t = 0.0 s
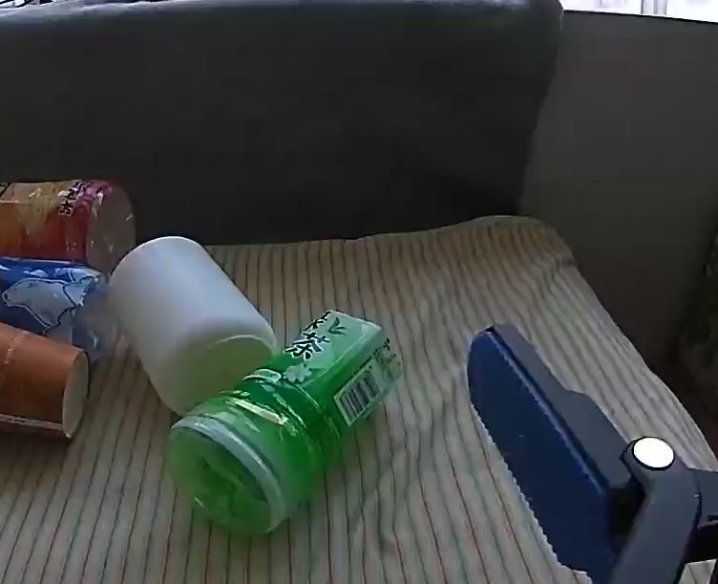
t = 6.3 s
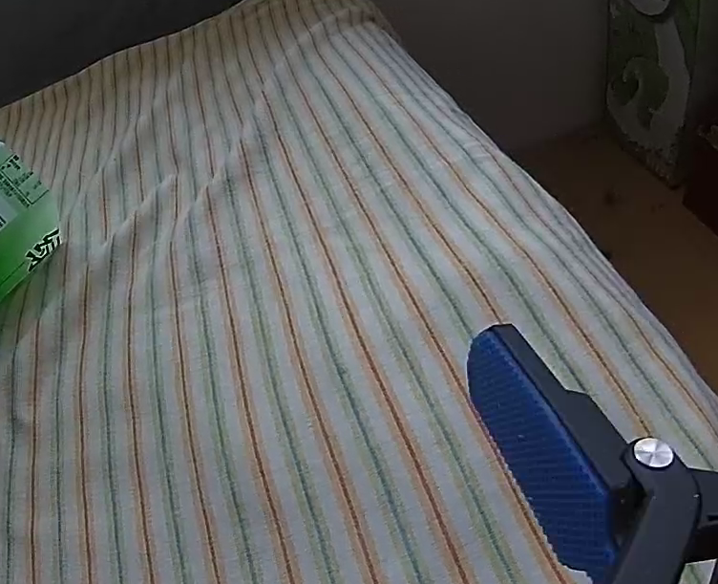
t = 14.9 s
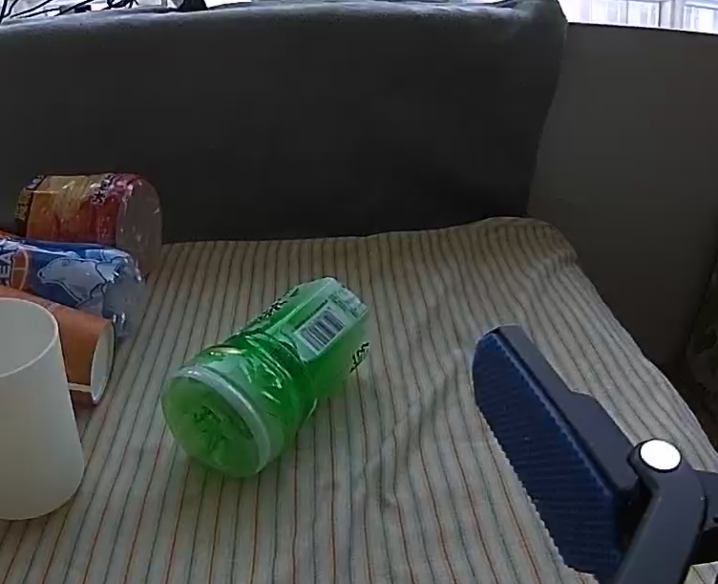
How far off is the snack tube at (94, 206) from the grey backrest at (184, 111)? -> 5.3 inches
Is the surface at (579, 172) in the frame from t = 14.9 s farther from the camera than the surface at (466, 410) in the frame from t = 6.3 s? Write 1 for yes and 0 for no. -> 1
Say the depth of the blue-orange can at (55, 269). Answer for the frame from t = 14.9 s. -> 13.2 inches
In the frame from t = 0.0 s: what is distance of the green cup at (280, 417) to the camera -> 9.6 inches
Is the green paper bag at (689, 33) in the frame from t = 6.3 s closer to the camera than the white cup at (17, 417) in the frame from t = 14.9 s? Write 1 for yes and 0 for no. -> 0
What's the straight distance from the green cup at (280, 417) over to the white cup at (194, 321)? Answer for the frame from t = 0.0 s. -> 2.9 inches
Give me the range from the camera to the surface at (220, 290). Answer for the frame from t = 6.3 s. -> 7.8 inches
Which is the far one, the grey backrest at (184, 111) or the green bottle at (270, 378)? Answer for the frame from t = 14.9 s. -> the grey backrest
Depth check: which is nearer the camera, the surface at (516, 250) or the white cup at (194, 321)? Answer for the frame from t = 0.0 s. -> the white cup at (194, 321)
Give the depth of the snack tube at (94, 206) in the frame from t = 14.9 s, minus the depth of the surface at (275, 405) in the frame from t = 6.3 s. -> 8.6 inches
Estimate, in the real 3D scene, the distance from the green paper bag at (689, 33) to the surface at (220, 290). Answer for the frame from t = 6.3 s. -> 17.2 inches
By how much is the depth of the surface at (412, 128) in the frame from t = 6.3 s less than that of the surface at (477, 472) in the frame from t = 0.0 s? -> 2.2 inches
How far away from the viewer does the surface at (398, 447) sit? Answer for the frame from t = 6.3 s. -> 5.9 inches
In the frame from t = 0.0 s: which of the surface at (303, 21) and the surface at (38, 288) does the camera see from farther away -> the surface at (303, 21)
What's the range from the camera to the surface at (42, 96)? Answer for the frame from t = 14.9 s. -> 17.3 inches
